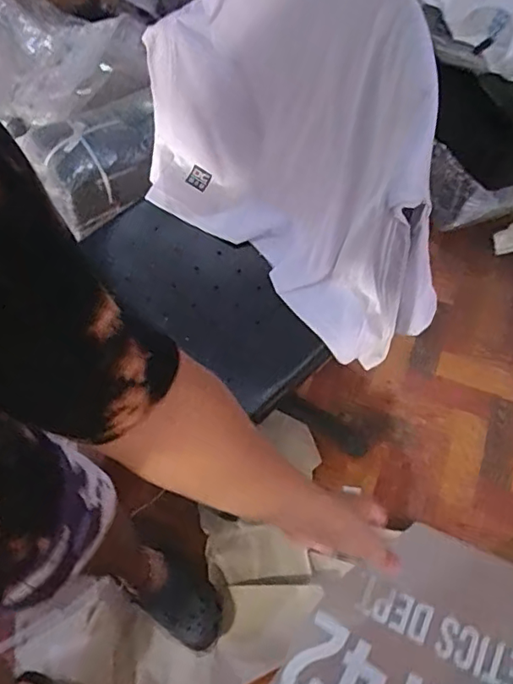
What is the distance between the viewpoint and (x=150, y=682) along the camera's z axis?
1.087 meters

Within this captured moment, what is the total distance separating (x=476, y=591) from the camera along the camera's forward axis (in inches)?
23.67

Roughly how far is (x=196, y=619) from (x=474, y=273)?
3.585 ft

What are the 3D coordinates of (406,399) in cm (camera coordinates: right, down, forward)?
(37.1, 14.0, 136.8)

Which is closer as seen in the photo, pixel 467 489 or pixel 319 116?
pixel 319 116

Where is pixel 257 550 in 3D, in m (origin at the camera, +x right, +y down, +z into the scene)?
(0.002, 0.436, 1.181)

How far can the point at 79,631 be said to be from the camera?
1.141 meters

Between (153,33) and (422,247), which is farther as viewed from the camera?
(153,33)

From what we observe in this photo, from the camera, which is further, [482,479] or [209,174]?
[482,479]

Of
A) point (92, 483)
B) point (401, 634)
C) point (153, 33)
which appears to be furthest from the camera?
point (153, 33)

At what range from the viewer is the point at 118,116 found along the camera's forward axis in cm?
141.2

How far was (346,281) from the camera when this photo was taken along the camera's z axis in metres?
0.884

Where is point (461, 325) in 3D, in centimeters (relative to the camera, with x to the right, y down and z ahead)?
(53.0, -4.5, 142.4)

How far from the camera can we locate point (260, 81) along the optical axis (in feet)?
2.834

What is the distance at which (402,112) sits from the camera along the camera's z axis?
68.6 centimetres

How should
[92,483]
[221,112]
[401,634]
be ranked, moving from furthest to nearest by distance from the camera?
[221,112]
[92,483]
[401,634]

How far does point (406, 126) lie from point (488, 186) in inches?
32.10

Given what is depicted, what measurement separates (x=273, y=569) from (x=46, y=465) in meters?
0.725

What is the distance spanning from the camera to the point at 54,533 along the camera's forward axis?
0.605 m

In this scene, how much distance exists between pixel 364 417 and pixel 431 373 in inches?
7.97

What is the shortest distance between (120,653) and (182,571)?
0.187m

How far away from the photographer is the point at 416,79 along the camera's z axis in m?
0.637

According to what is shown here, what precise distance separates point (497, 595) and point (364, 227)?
50.8 centimetres
